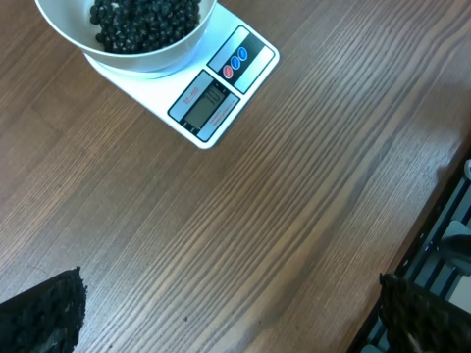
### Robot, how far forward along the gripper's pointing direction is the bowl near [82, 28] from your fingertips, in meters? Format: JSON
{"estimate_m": 0.288}

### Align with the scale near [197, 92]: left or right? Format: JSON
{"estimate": "left"}

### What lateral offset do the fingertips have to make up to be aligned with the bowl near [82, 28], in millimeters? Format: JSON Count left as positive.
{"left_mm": 161}

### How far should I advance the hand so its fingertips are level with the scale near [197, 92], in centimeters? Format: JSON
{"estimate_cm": 29.1}

